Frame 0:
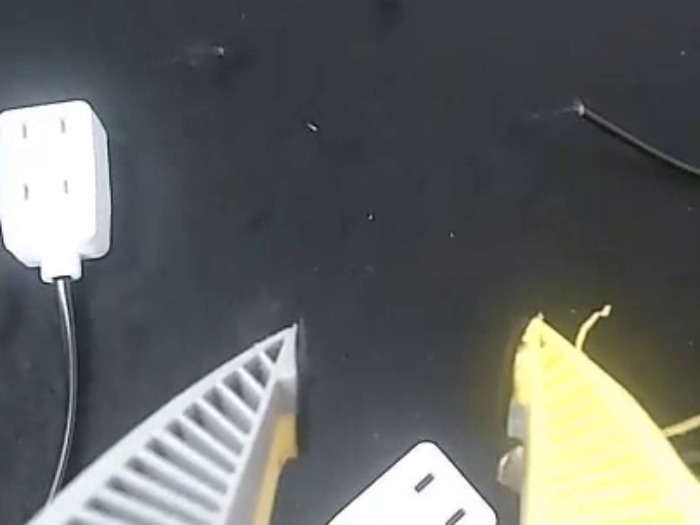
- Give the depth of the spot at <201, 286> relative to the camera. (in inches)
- 10.3 in.
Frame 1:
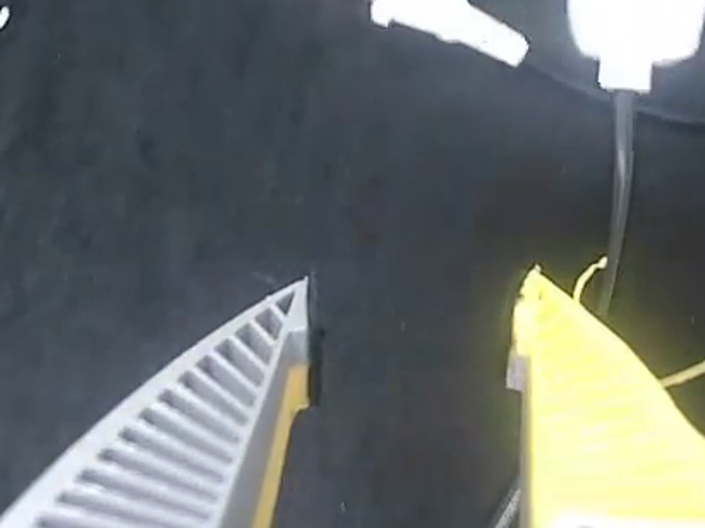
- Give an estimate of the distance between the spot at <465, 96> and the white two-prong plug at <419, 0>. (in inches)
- 1.1 in.
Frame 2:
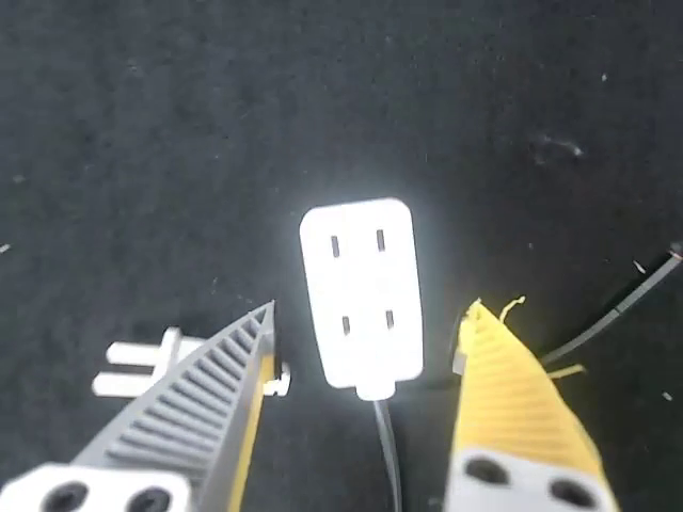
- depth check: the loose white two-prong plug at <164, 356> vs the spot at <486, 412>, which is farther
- The loose white two-prong plug at <164, 356>.
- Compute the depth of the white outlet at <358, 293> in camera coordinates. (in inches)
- 5.1 in.
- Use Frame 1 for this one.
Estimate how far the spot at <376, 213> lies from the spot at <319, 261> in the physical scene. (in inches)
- 0.7 in.
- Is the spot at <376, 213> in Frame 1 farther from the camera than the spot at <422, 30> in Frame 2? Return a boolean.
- True
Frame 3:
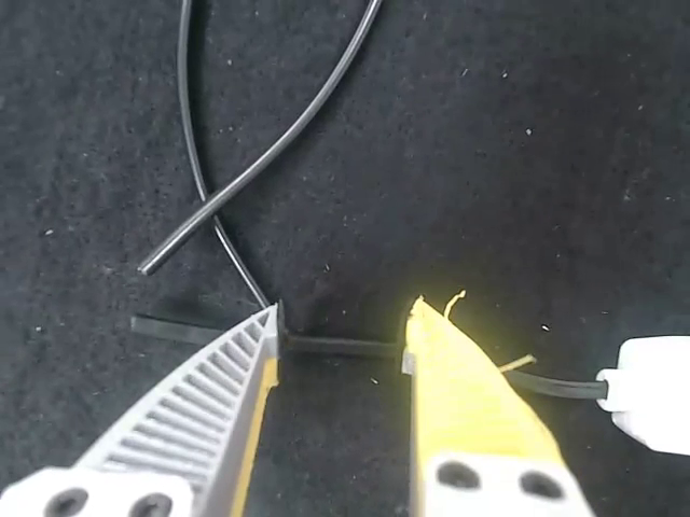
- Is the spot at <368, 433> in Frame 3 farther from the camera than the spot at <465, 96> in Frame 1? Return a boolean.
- False
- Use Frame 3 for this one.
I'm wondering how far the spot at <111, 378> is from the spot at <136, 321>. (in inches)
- 0.7 in.
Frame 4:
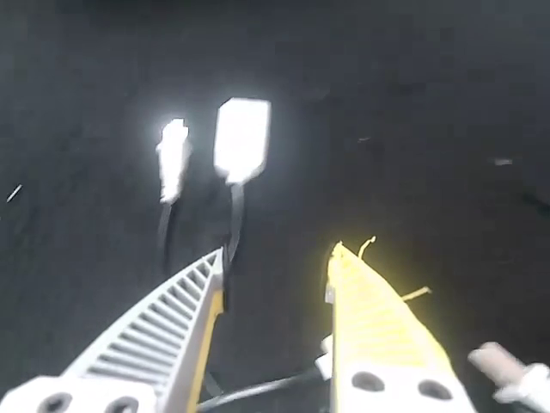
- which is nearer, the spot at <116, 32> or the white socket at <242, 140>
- The white socket at <242, 140>.
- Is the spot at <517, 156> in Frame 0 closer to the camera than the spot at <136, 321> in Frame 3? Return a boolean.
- False
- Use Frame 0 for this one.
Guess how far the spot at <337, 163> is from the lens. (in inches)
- 11.0 in.
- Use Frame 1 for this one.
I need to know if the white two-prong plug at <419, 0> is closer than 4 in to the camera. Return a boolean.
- False
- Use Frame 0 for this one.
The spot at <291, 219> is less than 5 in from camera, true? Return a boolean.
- False
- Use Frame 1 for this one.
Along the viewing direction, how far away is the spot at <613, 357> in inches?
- 4.3 in.
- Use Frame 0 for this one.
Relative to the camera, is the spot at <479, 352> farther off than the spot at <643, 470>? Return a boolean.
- True
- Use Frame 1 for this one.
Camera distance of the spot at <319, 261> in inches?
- 7.9 in.
